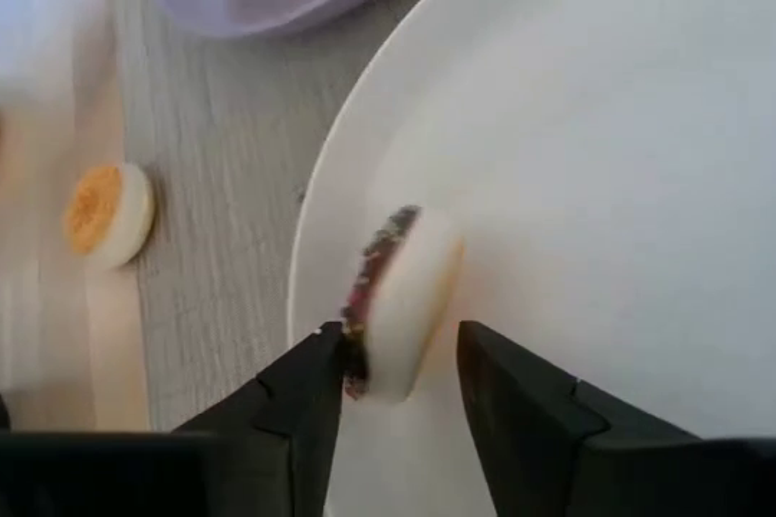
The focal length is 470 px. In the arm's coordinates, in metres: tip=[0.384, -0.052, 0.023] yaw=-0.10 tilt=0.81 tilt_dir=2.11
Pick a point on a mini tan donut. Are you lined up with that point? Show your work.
Mini tan donut: at (393, 300)
Going straight down, the gripper lands at: (405, 344)
Offset right in the image ≈ 0.004 m
Offset up in the image ≈ 0.008 m
Image right, in the arm's axes = (cos(yaw), sin(yaw)) = (cos(-0.10), sin(-0.10)) = (0.995, -0.100)
Image up, in the arm's axes = (-sin(yaw), cos(yaw)) = (0.100, 0.995)
Move = offset right × image right + offset up × image up = 0.004 × (0.995, -0.100) + 0.008 × (0.100, 0.995) = (0.005, 0.008) m
Goal = tip + move = (0.384, -0.052) + (0.005, 0.008) = (0.389, -0.044) m
Distance to move = √(0.005² + 0.008²) = 0.009 m
Lined up (within 0.02 m)? 0.009 < 0.02, so yes
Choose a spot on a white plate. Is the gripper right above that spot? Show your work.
White plate: at (645, 187)
Going straight down, the gripper lands at: (405, 344)
Offset right in the image ≈ 0.054 m
Offset up in the image ≈ 0.039 m
Image right, in the arm's axes = (cos(yaw), sin(yaw)) = (cos(-0.10), sin(-0.10)) = (0.995, -0.100)
Image up, in the arm's axes = (-sin(yaw), cos(yaw)) = (0.100, 0.995)
Move = offset right × image right + offset up × image up = 0.054 × (0.995, -0.100) + 0.039 × (0.100, 0.995) = (0.058, 0.033) m
Goal = tip + move = (0.384, -0.052) + (0.058, 0.033) = (0.442, -0.019) m
Distance to move = √(0.058² + 0.033²) = 0.067 m
Lined up (within 0.02 m)? 0.067 ≥ 0.02, so no
